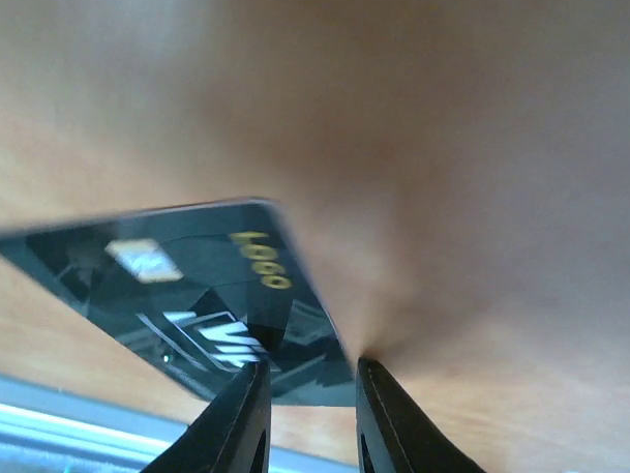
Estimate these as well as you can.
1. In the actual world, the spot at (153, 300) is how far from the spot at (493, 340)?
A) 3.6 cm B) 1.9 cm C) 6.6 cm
C)
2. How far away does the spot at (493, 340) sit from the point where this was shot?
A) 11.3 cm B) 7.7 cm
B)
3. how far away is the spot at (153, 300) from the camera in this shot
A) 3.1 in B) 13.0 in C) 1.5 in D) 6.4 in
A)
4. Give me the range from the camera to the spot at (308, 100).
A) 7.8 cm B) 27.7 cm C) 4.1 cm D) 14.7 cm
C)
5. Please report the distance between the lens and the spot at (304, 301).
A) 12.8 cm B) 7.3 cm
B)
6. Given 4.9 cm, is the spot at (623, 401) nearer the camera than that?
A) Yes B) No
B)
